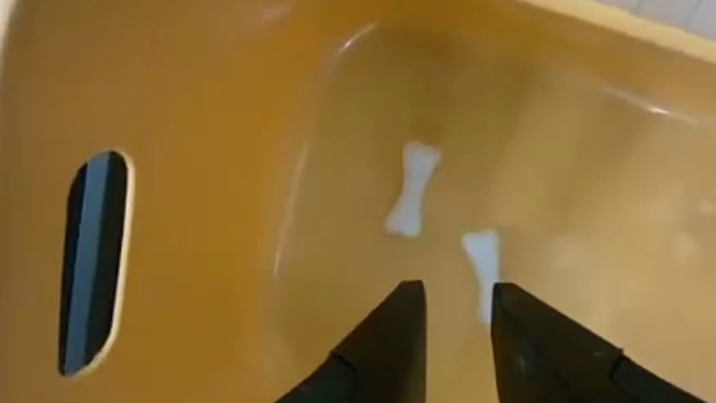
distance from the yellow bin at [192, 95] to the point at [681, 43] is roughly 8.5 cm
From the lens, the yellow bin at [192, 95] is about 11.2 cm away.
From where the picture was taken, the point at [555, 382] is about 6.9 cm away.
